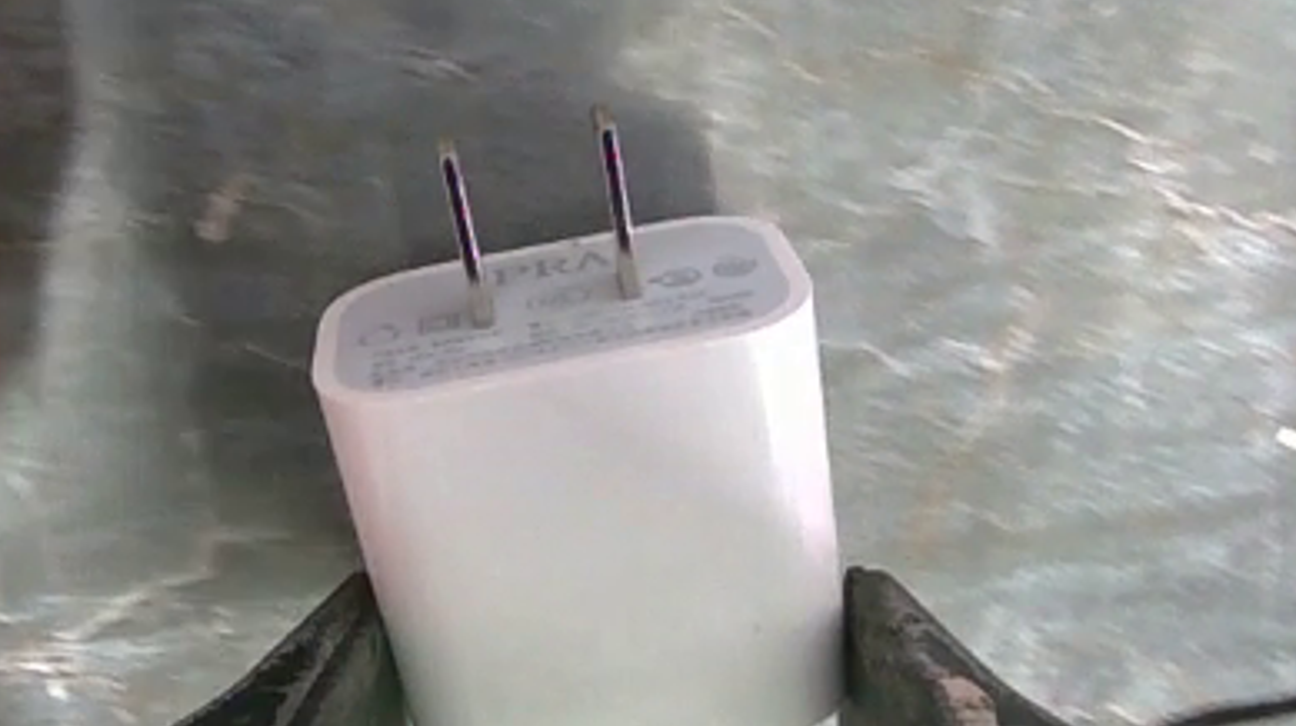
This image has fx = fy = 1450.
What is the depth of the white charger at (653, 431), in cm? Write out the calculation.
True size ≈ 4.0 cm
Edge pixels: (348, 501), (820, 394)
Apparent size = √((820 − 348)² + (501 − 394)²) = 484 px
Depth = focal length × true size / apparent size = 1450 × 4.0 / 484 = 12.0 cm
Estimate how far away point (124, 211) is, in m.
0.128
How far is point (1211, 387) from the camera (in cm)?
16.9
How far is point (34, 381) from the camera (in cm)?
13.4
